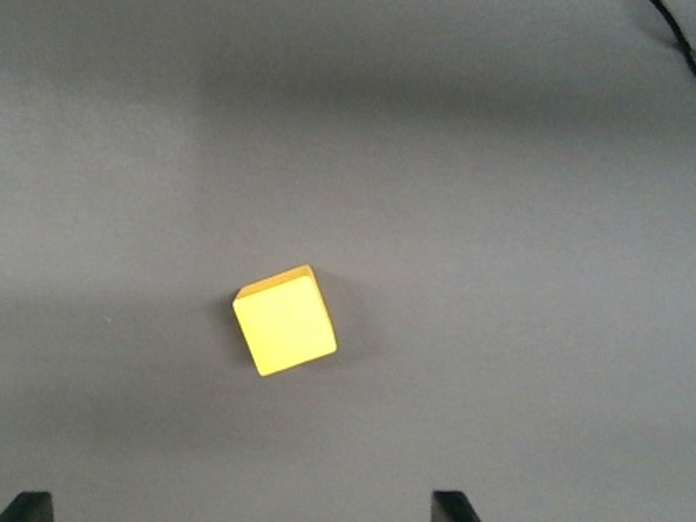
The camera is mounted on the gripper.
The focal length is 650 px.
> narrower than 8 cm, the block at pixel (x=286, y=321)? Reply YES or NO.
YES
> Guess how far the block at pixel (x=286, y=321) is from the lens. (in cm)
38.8
